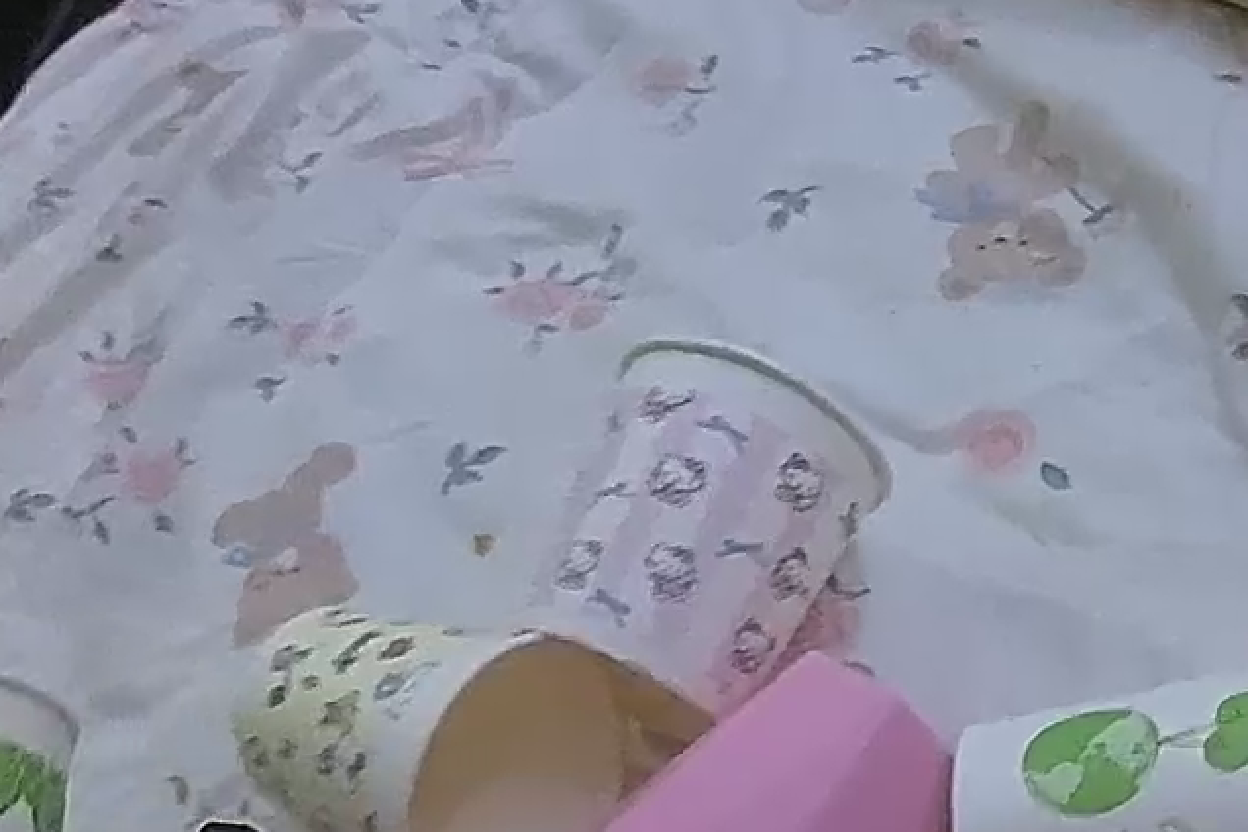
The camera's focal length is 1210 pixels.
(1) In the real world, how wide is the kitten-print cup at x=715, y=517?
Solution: About 5.7 centimeters.
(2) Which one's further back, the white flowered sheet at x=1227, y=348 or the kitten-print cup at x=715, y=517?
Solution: The white flowered sheet.
